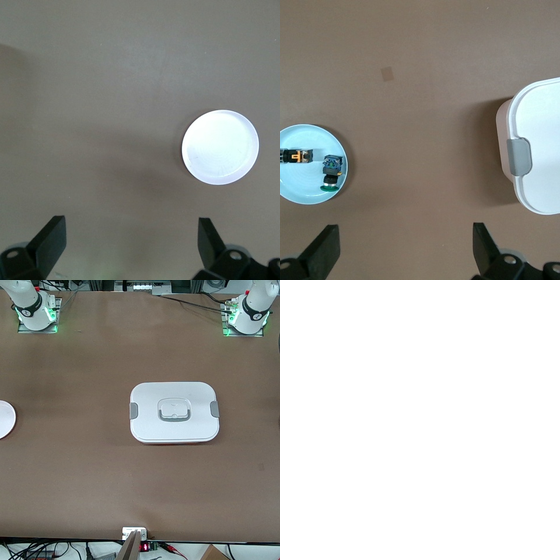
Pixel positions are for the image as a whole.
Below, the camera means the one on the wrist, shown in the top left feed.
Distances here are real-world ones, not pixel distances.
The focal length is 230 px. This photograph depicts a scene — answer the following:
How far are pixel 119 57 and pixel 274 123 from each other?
403 millimetres

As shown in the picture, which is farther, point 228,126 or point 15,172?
point 15,172

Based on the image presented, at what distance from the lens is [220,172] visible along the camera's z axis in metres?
0.559

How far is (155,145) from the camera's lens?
1.839 ft

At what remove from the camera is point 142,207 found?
594 millimetres

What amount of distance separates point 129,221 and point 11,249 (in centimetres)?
51.1

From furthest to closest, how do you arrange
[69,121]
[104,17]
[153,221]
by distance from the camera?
1. [153,221]
2. [69,121]
3. [104,17]

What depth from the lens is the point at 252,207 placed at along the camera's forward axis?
0.578m

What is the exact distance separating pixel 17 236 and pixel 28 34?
0.526 metres

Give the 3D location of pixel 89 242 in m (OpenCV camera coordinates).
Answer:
(-0.139, 0.284, 0.623)

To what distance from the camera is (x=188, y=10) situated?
0.498 m

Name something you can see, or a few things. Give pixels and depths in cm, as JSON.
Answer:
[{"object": "white plate", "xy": [220, 147], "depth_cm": 54.7}]

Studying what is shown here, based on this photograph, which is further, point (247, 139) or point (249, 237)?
point (249, 237)

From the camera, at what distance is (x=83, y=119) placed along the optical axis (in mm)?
558

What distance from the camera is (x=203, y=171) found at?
0.559 m

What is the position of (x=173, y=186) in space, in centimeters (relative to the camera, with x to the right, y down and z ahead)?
(8.7, 11.9, 57.8)

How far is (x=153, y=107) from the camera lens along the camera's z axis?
1.782 feet

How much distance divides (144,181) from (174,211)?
0.378 feet
